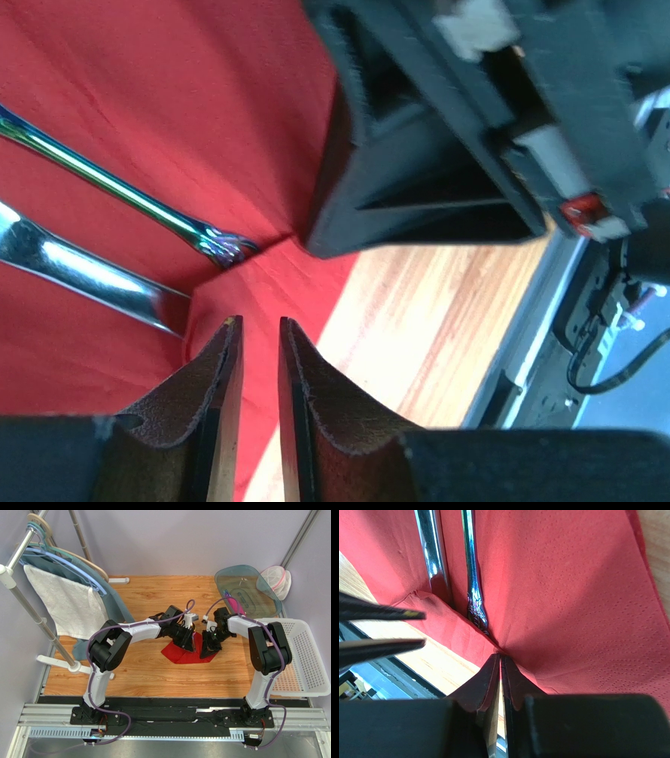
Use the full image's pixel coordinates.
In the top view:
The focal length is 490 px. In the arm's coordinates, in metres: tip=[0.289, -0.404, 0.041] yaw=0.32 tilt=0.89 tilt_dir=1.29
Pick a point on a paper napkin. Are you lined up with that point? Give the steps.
Paper napkin: pixel (148, 95)
Where the gripper would land if lowered straight down: (217, 310)
Error right in the image ≈ -0.024 m
Error up in the image ≈ 0.070 m
Image right, in the arm's axes = (cos(yaw), sin(yaw)) = (cos(0.32), sin(0.32)) = (0.949, 0.315)
Image up, in the arm's axes = (-sin(yaw), cos(yaw)) = (-0.315, 0.949)
Move = error right × image right + error up × image up = -0.024 × (0.949, 0.315) + 0.070 × (-0.315, 0.949) = (-0.045, 0.059) m
New position = tip + move = (0.289, -0.404) + (-0.045, 0.059) = (0.244, -0.345) m
Length of the move = √((-0.045)² + 0.059²) = 0.074 m
Lined up (within 0.02 m)? 0.074 ≥ 0.02, so no
